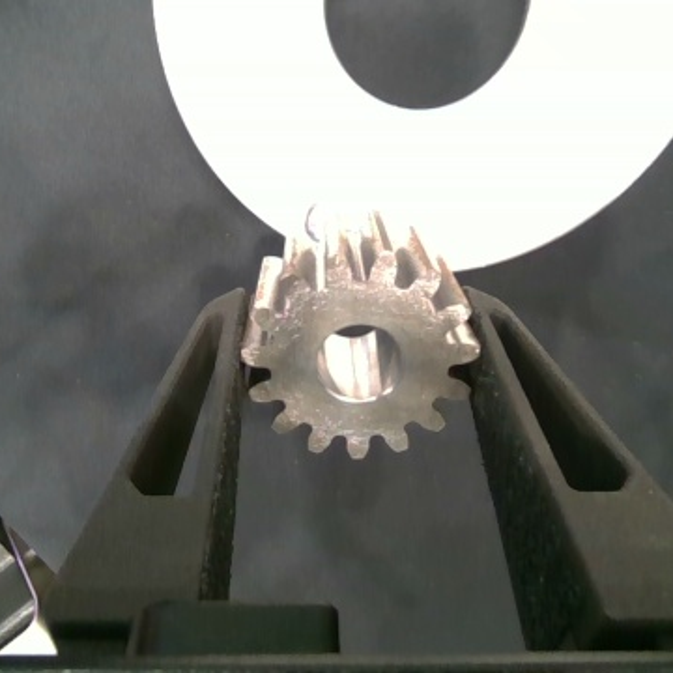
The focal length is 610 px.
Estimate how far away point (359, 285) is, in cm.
10.0
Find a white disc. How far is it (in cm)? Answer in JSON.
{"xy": [492, 169], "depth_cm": 15.9}
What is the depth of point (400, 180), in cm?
16.3
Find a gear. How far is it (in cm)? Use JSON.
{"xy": [371, 357], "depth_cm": 11.8}
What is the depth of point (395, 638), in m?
0.235
